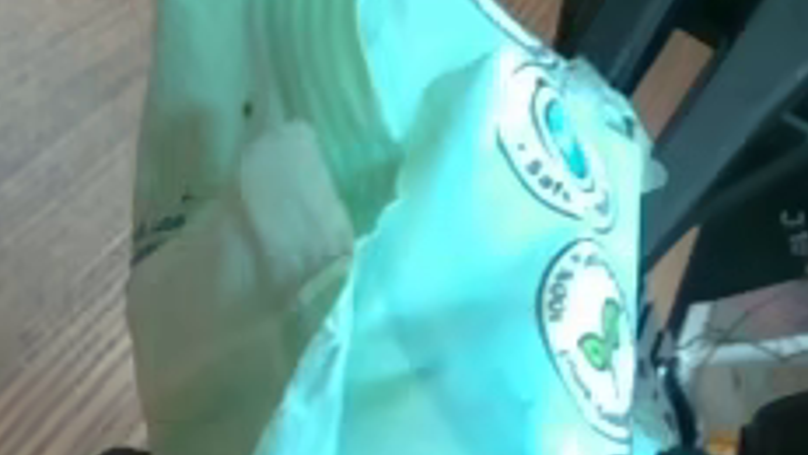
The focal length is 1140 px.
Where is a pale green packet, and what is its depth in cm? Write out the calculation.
Location: (390, 166)
Opposite edges: (138, 249), (635, 262)
Size in the image = √((635 − 138)² + (262 − 249)²) = 497 px
Actual size ≈ 4.1 cm
Distance from the camera = focal length × actual size ÷ size in the image = 1140 × 4.1 ÷ 497 = 9.4 cm
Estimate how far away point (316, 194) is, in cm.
8.7
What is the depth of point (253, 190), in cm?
8.9
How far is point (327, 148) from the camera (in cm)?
8.9
